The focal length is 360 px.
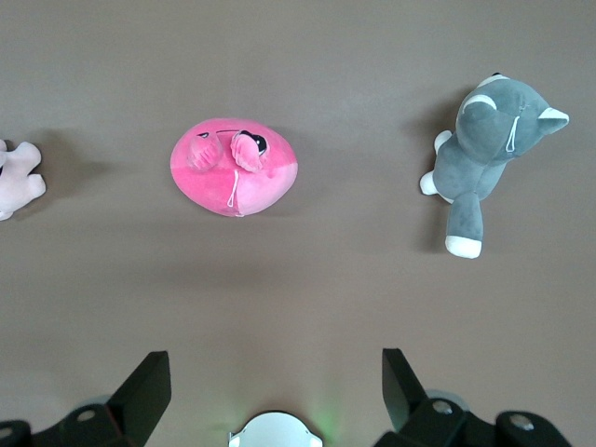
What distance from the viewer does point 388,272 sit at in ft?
2.18

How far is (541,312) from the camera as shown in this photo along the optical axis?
2.220 ft

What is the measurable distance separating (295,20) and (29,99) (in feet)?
1.54

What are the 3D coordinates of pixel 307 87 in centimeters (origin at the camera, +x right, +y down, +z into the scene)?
(1.2, -23.1, 60.2)

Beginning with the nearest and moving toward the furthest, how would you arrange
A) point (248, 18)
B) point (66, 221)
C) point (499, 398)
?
point (248, 18) → point (66, 221) → point (499, 398)

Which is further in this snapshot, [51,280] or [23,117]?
[51,280]

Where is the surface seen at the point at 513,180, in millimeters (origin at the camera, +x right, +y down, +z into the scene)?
(375, -79, 629)

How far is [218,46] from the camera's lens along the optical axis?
59.0 cm

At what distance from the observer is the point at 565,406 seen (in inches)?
28.13

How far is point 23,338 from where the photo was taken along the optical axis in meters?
0.69

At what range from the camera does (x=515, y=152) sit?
489 millimetres

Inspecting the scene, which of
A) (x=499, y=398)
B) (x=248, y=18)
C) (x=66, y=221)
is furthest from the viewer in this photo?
(x=499, y=398)

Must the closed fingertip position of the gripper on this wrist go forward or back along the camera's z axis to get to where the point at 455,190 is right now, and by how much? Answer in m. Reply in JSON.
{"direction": "forward", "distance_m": 0.395}

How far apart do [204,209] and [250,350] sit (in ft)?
0.94

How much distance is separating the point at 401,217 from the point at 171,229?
0.41m

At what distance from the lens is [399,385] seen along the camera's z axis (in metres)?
0.12

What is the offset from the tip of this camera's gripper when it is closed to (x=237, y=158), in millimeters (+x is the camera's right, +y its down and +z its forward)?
(-69, -143, 289)

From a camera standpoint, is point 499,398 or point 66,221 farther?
point 499,398

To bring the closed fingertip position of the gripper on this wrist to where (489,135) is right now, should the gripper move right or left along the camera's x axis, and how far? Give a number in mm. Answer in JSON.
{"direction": "right", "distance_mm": 264}

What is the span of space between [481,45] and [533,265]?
1.314ft

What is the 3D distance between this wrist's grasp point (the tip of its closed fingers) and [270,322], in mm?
536

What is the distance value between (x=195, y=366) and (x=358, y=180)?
1.559ft

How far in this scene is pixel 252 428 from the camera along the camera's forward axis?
2.292 feet

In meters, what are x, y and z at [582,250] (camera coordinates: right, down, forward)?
(0.516, 0.046, 0.652)

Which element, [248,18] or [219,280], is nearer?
[248,18]

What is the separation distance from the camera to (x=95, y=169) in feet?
2.06

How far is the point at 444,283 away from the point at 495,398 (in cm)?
27.0
